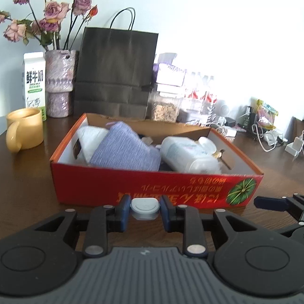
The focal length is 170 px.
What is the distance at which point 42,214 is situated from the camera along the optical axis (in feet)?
0.639

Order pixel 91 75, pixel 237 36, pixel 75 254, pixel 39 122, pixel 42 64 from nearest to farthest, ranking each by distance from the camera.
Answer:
pixel 75 254
pixel 39 122
pixel 42 64
pixel 91 75
pixel 237 36

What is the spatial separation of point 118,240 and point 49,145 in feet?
0.981

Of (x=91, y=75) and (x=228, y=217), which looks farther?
(x=91, y=75)

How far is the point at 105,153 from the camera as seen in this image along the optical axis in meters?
0.240

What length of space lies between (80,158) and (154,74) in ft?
1.346

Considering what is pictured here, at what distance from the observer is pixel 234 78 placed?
727 mm

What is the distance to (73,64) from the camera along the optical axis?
490 millimetres

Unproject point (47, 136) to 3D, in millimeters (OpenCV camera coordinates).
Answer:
(-277, -41, 402)

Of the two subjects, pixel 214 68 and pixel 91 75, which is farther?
pixel 214 68

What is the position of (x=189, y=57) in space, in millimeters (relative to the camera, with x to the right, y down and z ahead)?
(158, -396, 648)

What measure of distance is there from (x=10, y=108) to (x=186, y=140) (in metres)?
0.752

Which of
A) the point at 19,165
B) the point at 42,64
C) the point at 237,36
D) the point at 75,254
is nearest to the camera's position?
the point at 75,254

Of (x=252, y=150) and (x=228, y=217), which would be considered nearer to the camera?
(x=228, y=217)

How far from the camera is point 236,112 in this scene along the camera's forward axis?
0.816m

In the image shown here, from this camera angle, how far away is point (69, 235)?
7.1cm

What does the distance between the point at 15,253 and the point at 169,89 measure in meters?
0.580

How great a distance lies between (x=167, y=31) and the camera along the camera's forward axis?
22.82 inches

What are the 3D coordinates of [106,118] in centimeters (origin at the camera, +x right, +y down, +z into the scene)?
(-10.6, -8.0, 39.7)

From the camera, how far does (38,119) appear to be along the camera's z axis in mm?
337

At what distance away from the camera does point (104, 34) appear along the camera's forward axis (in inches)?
18.39

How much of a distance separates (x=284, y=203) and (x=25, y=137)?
1.619 feet

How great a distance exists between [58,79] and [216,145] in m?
0.516
